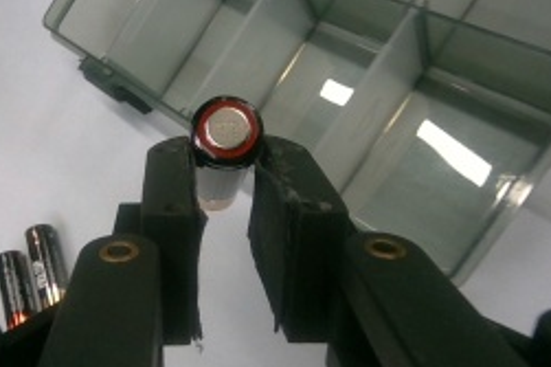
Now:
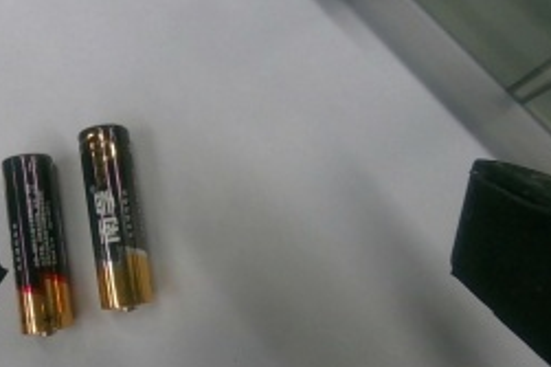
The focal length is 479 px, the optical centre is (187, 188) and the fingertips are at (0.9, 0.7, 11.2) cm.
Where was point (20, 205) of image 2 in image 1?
[2, 280]
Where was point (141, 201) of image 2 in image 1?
[63, 263]
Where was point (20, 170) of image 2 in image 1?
[1, 261]
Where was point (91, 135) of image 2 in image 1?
[29, 232]
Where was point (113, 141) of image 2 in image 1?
[40, 233]
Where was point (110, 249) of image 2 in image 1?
[40, 292]
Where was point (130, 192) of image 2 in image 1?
[52, 258]
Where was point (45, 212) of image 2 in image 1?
[16, 281]
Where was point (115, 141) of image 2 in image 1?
[41, 233]
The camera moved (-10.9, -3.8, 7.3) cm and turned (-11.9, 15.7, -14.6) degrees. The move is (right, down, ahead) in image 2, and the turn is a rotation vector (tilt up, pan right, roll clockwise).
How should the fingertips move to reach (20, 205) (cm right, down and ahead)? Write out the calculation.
In image 1: (2, 280)
Lens distortion: small
With the camera's turn undone = (2, 280) rotated by (11.9, -15.7, 14.6) degrees = (-176, 111)
Parallax in x = -176 - 20 = -196 px
Pixels from centre = -176 - 187 = -363 px
Depth = (focal length · move right - pixels from centre · move ahead) / parallax = (479 · (-10.9) - (-363) · 7.3) / (-196) = (-5221.1 - (-2649.9)) / (-196) = -2571.2 / (-196) = 13.1 cm
Right of the camera = (x - centre x) · depth / focal length = (20 - 187) · 13.1 / 479 = -4.6 cm
Down from the camera = (y - centre y) · depth / focal length = (205 - 188) · 13.1 / 479 = 0.5 cm
From the fingertips = (right, down, depth) - fingertips = (-4.6, 0.5, 13.1) - (0.9, 0.7, 11.2) = (-5.5, -0.2, 1.9) cm
If I closed now, would that point be between the fingertips? no
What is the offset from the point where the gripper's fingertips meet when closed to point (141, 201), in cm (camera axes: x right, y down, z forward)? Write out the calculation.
In image 1: (63, 263)
Lens distortion: small
With the camera's turn undone = (63, 263) rotated by (11.9, -15.7, 14.6) degrees = (-94, 111)
Parallax in x = -94 - 141 = -235 px
Pixels from centre = -94 - 187 = -281 px
Depth = (focal length · move right - pixels from centre · move ahead) / parallax = (479 · (-10.9) - (-281) · 7.3) / (-235) = (-5221.1 - (-2051.3)) / (-235) = -3169.8 / (-235) = 13.5 cm
Right of the camera = (x - centre x) · depth / focal length = (141 - 187) · 13.5 / 479 = -1.3 cm
Down from the camera = (y - centre y) · depth / focal length = (201 - 188) · 13.5 / 479 = 0.4 cm
From the fingertips = (right, down, depth) - fingertips = (-1.3, 0.4, 13.5) - (0.9, 0.7, 11.2) = (-2.2, -0.3, 2.3) cm
If I closed now, would that point be between the fingertips? no
